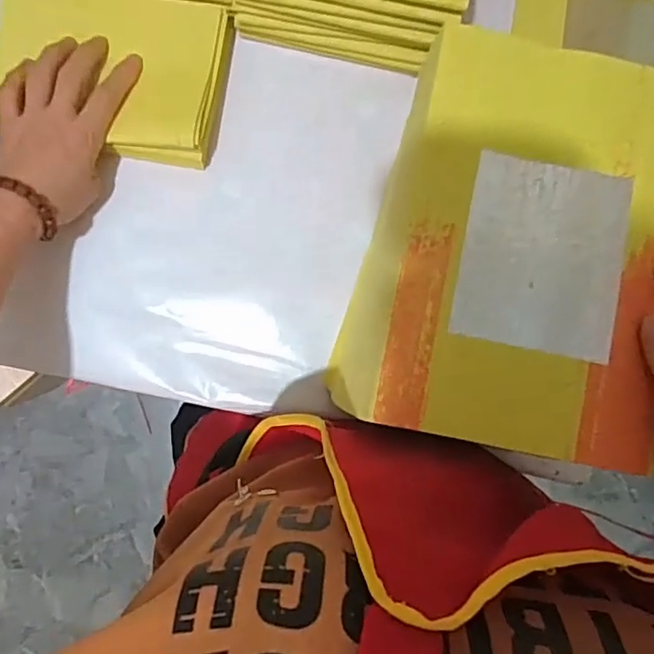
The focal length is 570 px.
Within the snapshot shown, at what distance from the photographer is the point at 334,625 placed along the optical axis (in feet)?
0.587

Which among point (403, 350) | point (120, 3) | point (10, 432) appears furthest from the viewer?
point (10, 432)

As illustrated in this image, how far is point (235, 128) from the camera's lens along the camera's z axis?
0.472m

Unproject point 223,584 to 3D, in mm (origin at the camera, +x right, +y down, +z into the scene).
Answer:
(-34, 84, 191)

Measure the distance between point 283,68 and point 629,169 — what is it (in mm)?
289

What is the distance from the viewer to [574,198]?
0.317 metres

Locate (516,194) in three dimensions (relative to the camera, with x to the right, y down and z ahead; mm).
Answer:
(106, -74, 320)

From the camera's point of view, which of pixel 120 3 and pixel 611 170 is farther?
pixel 120 3

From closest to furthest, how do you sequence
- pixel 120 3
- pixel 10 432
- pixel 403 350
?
pixel 403 350 → pixel 120 3 → pixel 10 432

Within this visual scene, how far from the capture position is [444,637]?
0.598 feet

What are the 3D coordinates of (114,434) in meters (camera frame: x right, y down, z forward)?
(-0.486, 0.244, 1.311)

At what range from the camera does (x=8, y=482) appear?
128.7 cm

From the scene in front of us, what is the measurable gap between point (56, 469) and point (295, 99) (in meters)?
1.126

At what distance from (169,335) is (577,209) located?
298mm

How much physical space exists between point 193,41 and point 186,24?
1.5 centimetres

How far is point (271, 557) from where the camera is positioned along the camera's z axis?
199 mm

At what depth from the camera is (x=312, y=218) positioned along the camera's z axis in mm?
473

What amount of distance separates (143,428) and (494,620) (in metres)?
1.229

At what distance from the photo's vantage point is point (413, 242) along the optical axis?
31.1 centimetres

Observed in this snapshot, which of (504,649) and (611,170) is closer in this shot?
(504,649)

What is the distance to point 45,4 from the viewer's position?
0.417 metres

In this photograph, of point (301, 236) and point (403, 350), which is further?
point (301, 236)

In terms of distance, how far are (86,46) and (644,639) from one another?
0.475m
